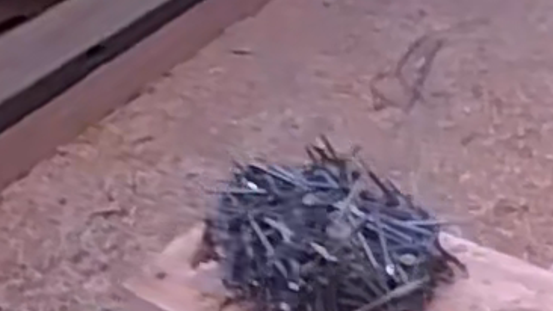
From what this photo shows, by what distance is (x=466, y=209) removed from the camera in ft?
4.77

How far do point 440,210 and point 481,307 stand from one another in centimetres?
113.7

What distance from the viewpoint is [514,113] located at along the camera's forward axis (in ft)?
5.42

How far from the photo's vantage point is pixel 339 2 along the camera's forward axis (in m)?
2.16

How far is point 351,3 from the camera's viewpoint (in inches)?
84.58

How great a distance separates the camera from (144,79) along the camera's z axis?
1.88m

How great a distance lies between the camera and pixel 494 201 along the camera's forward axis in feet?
4.79

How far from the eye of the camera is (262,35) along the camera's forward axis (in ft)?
6.57

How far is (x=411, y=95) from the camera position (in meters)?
1.74

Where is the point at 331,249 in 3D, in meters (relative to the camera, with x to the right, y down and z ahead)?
(0.018, 0.031, 0.323)

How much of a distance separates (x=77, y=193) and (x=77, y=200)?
0.02 meters

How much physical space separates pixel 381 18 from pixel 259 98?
16.45 inches

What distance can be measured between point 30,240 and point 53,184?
0.447ft

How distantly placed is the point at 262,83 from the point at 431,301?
58.81 inches

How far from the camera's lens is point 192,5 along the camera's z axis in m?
2.07

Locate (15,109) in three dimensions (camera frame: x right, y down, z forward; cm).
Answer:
(-42.6, -7.4, 165.3)

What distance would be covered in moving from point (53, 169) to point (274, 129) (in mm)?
372

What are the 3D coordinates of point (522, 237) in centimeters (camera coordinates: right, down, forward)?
(35.4, 11.8, 139.5)
